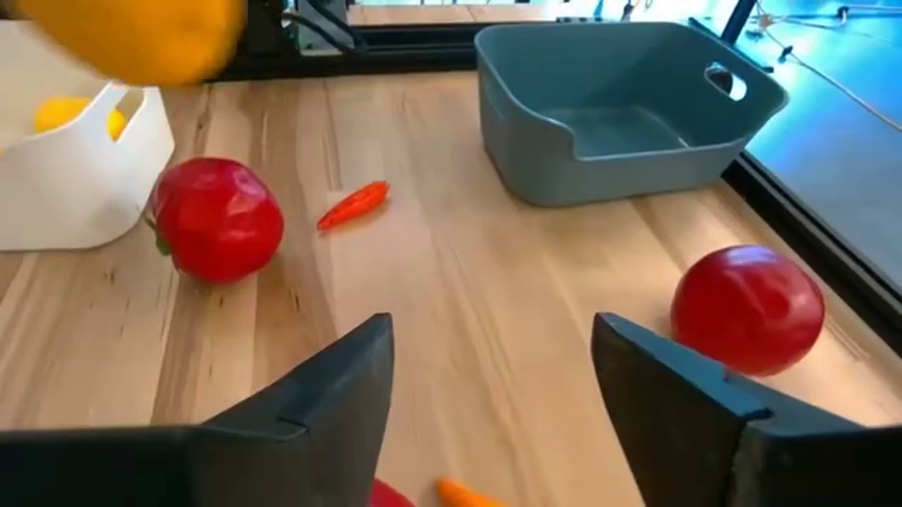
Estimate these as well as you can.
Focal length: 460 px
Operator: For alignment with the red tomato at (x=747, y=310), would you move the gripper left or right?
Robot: I'm going with right.
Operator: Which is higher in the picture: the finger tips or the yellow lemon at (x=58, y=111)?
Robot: In the picture, the yellow lemon at (x=58, y=111) appears higher than the finger tips.
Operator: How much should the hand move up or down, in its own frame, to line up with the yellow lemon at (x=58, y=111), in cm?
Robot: It's 4.1 centimetres up.
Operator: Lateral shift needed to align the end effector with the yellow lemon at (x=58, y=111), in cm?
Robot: That's 25.9 centimetres to the left.
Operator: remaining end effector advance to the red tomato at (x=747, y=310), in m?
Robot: 0.102 metres ahead.
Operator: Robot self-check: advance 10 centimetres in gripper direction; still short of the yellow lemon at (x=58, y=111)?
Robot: yes
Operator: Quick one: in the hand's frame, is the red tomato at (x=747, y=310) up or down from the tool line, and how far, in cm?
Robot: Move 4.7 centimetres down.
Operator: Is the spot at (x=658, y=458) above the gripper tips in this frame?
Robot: No.
